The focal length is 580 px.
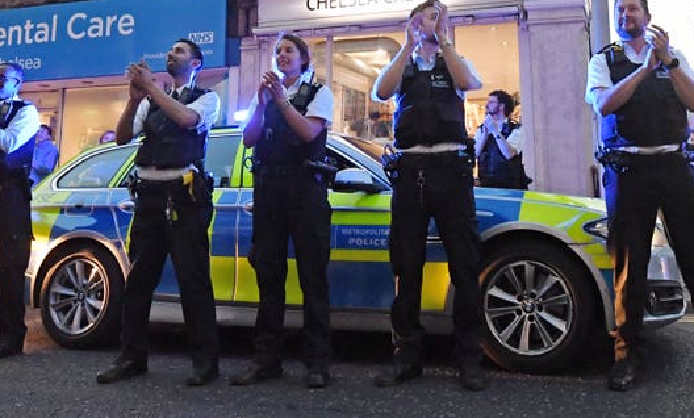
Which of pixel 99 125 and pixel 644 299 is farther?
pixel 99 125

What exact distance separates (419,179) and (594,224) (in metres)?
1.07

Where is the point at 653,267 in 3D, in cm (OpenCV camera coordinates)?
(176, 33, 333)

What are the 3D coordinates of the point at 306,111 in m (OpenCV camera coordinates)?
(-0.23, -0.56, 3.30)

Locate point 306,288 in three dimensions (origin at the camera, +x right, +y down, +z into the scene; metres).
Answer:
(-0.22, 0.44, 3.25)

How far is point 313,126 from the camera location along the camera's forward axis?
127 inches

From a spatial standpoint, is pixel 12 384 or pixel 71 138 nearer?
pixel 12 384

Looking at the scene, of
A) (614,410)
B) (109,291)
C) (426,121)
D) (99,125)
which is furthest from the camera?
(99,125)

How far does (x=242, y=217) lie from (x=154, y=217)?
2.27 ft

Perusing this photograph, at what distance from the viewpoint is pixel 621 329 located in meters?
3.11

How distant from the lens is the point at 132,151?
449 cm

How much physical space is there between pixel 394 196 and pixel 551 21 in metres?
6.19

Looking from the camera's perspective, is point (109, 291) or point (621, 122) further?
point (109, 291)

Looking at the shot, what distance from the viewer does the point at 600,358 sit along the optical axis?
367 centimetres

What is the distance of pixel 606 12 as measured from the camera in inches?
277

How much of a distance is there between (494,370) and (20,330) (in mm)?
3129

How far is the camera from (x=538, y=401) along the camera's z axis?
2878 mm

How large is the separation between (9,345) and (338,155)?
2522mm

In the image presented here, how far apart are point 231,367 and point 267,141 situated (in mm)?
1454

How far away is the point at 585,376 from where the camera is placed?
10.8 ft

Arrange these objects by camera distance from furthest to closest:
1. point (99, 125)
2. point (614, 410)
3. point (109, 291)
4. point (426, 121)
point (99, 125)
point (109, 291)
point (426, 121)
point (614, 410)

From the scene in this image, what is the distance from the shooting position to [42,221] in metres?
4.43

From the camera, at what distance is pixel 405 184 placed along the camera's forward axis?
3.22 metres
